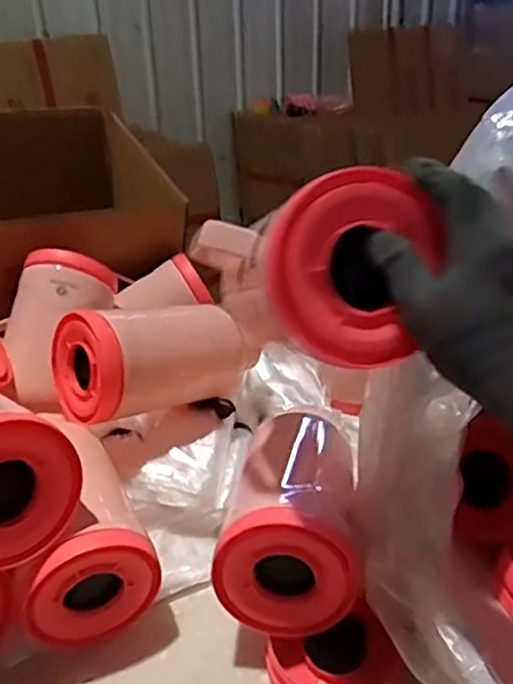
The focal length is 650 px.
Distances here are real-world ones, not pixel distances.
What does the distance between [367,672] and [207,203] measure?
206.8cm

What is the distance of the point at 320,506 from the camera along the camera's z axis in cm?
62.8

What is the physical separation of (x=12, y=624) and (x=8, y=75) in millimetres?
2106

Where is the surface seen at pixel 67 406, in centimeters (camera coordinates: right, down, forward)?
(-22.7, 7.8, 78.8)

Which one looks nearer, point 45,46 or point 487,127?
point 487,127

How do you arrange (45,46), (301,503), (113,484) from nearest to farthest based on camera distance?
1. (301,503)
2. (113,484)
3. (45,46)

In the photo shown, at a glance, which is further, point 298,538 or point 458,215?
point 298,538

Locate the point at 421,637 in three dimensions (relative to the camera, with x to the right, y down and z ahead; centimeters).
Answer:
(13.3, 23.8, 51.9)

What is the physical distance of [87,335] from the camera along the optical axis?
0.742 meters

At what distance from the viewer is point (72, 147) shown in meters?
1.319

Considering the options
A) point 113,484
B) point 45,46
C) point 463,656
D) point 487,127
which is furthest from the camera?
point 45,46

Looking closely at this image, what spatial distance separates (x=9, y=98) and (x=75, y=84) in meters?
0.326

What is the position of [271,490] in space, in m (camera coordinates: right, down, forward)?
(0.014, 0.142, 0.618)

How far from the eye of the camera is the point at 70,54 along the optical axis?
247.2 cm

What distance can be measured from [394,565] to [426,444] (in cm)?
10.8

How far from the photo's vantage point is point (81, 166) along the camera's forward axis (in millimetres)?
1342

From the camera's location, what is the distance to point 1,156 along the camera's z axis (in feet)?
4.158

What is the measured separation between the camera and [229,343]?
89.7 cm

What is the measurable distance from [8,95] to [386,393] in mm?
2145

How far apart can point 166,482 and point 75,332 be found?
20.4 centimetres

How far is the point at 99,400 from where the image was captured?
74.5 cm

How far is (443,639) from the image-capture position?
1.674 ft

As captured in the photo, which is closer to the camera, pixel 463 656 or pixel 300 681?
pixel 463 656
